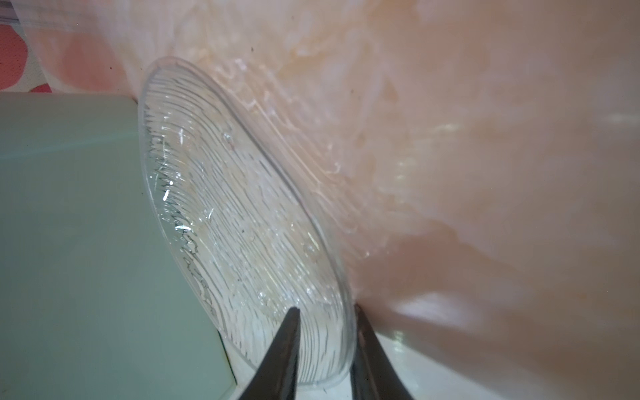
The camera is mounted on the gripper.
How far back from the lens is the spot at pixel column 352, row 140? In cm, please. around 7.2 cm
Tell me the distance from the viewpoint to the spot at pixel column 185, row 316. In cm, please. around 19.9 cm
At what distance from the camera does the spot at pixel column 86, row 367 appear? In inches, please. around 5.7 in
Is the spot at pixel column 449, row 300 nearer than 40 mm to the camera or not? no
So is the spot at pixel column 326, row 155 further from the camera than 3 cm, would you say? yes
